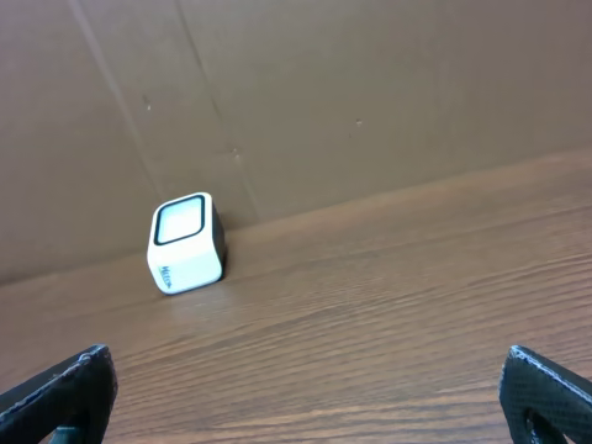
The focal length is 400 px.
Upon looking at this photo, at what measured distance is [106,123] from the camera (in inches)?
24.47

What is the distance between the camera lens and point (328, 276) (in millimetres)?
463

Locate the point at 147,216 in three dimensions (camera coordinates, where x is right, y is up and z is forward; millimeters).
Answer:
(-253, 9, 688)

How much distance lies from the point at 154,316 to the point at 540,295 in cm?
42.3

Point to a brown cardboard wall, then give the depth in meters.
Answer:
(345, 85), 0.561 meters

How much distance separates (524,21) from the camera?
50.1 cm

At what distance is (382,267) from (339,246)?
0.085m

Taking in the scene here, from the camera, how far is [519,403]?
3.37 inches

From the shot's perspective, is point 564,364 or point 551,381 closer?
point 551,381

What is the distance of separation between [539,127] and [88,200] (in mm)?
718

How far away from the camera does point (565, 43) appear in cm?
50.7

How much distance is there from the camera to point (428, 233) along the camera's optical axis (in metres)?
0.479

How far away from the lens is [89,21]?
0.556m

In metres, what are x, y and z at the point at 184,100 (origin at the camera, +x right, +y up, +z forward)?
(-0.164, 0.179, 0.594)

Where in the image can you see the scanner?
(188, 242)

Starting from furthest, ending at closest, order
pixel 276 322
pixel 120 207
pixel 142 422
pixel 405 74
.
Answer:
pixel 120 207 → pixel 405 74 → pixel 276 322 → pixel 142 422

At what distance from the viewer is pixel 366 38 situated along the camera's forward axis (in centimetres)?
53.1

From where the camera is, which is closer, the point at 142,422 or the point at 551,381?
the point at 551,381

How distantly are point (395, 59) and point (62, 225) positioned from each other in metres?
0.619
